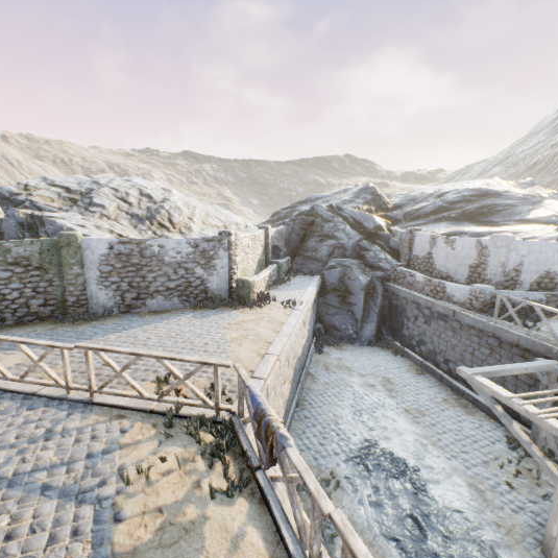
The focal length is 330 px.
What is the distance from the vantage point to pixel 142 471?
16.7 feet

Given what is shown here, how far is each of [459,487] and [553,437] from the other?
321 cm

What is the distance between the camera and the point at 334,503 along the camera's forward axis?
837 cm

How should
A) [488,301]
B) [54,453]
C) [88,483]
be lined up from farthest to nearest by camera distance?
1. [488,301]
2. [54,453]
3. [88,483]

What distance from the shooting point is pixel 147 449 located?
5.69 meters

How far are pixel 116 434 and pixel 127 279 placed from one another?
824 cm

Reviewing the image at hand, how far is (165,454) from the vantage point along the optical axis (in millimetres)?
5566

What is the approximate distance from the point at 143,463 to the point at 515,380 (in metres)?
12.2

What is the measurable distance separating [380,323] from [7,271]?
17.4 metres

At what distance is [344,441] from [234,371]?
4.98 meters

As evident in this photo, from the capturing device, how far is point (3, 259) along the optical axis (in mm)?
11584

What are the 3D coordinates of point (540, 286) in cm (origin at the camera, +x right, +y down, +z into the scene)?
(1107, 33, 1408)

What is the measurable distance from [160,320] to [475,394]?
495 inches

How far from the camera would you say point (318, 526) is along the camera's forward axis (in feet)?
11.6

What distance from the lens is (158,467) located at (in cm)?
526

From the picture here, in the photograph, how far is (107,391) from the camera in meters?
7.03

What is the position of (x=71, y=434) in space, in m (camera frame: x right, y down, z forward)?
(-3.81, 2.86, 6.05)

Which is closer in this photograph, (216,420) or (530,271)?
(216,420)

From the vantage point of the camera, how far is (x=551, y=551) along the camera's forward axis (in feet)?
22.8

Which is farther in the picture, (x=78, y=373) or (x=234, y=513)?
(x=78, y=373)

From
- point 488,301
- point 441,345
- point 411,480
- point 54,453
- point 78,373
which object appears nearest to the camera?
point 54,453

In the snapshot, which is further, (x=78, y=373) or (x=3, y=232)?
(x=3, y=232)

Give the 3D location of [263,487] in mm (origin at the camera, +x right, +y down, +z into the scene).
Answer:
(-224, 3014, 4721)
